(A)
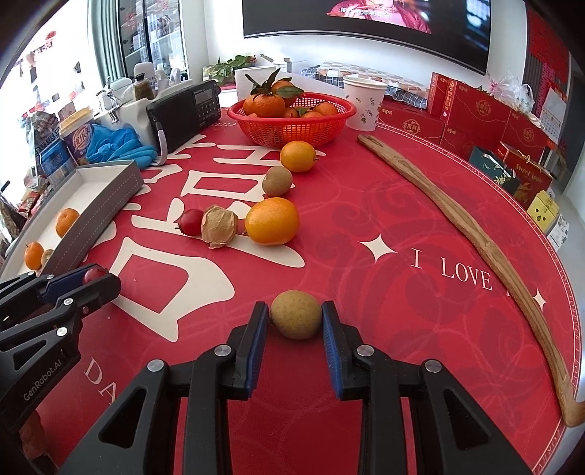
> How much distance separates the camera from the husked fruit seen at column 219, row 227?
5.9 inches
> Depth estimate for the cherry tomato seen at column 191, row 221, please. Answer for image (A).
6.3 inches
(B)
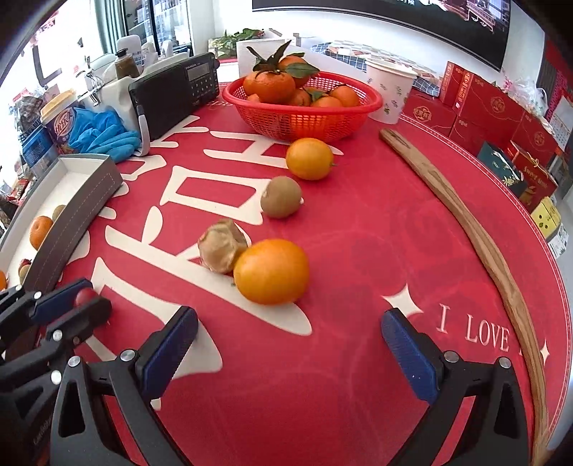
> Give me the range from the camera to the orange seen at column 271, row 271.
3.8 inches
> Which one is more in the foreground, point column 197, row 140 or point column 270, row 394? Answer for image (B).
point column 270, row 394
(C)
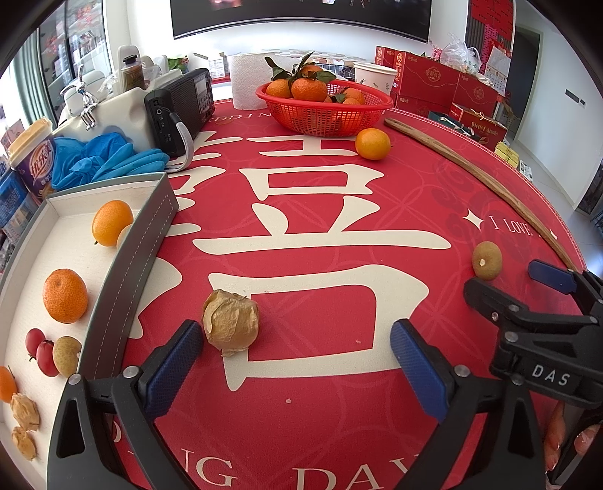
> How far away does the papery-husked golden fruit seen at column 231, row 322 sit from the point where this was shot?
3.7 inches
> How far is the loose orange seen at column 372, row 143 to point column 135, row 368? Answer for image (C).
9.2 inches
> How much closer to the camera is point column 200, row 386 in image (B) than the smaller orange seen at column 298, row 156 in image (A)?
4.4 inches
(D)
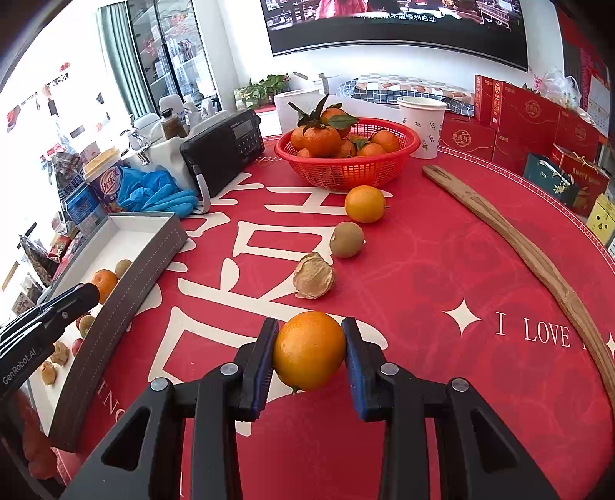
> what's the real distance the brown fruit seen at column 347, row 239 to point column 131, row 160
14.7 inches
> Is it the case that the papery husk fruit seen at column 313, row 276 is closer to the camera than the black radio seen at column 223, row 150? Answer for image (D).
yes
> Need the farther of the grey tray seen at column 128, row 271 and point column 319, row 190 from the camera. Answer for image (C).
point column 319, row 190
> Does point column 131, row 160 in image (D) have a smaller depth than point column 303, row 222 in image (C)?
no
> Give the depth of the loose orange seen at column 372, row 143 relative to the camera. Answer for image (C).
7.5 inches
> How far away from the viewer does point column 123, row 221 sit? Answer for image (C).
5.3 inches
